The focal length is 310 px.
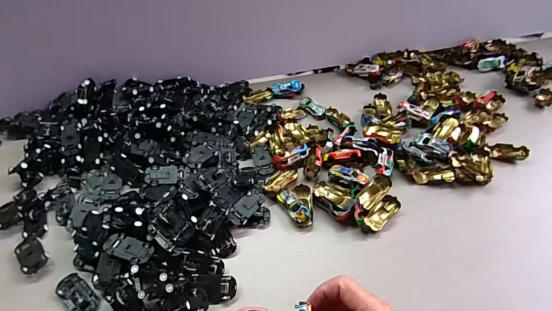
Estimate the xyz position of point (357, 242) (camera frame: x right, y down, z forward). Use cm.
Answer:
(11.4, 12.2, 44.0)

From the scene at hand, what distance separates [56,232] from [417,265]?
0.511 meters

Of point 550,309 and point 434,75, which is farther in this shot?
point 434,75

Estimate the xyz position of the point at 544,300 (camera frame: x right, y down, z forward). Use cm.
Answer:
(33.9, 18.3, 39.6)

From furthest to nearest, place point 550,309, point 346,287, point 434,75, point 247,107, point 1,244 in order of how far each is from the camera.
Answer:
point 434,75
point 247,107
point 1,244
point 550,309
point 346,287

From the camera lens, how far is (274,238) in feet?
1.467

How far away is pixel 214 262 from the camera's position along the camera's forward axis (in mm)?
410

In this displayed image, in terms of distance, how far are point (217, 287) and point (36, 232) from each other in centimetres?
28.5

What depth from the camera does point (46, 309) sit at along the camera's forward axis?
38.4 cm

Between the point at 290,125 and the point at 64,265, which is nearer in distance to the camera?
the point at 64,265

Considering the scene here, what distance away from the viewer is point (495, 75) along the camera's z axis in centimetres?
70.7

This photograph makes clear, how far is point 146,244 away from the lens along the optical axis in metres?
0.417

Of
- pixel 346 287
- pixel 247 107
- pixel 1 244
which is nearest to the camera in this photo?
pixel 346 287

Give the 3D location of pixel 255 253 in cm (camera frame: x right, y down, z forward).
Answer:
(-2.9, 13.5, 43.2)

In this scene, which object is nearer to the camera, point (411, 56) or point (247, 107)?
point (247, 107)

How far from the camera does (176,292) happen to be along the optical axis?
0.376 metres

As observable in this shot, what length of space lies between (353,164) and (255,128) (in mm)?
197

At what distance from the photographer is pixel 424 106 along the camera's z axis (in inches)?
24.10

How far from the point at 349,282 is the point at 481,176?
0.337 m

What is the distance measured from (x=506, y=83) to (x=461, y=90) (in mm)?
114

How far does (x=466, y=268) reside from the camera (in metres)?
0.421

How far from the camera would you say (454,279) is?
40.9 cm

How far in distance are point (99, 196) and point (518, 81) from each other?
2.644ft
